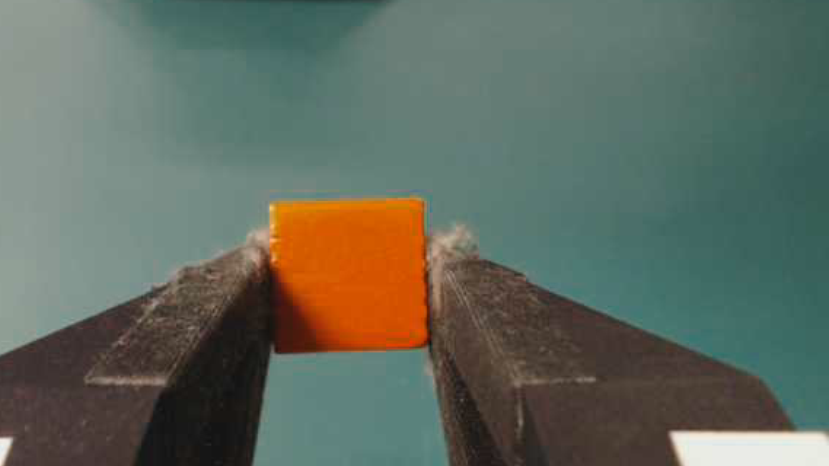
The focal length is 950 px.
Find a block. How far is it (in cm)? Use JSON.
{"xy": [347, 274], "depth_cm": 15.5}
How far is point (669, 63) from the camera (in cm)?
38.1
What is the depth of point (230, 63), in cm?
36.5
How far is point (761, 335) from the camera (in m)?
0.34
